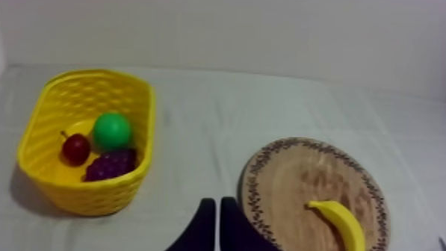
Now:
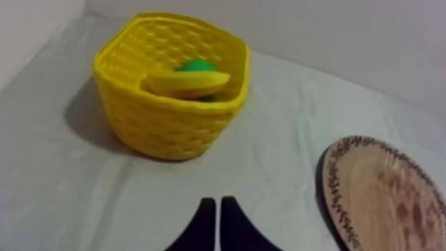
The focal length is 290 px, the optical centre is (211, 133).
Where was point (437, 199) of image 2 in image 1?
[367, 185]
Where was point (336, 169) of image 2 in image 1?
[256, 184]
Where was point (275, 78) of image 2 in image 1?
[191, 94]
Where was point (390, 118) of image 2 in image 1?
[314, 105]
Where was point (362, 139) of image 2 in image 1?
[283, 142]
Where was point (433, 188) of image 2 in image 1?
[362, 174]
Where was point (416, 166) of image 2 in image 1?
[343, 155]
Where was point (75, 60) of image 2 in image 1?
[6, 126]
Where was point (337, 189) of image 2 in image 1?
[257, 205]
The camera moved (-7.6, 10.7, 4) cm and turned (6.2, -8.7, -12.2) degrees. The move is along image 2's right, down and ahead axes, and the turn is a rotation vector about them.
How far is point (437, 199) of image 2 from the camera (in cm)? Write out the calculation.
In image 1: (367, 185)
Lens distortion: too large to triangulate
Estimated depth ≈ 43.1 cm
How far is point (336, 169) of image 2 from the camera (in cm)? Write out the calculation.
In image 1: (256, 184)
Lens distortion: too large to triangulate
Estimated depth ≈ 43.5 cm
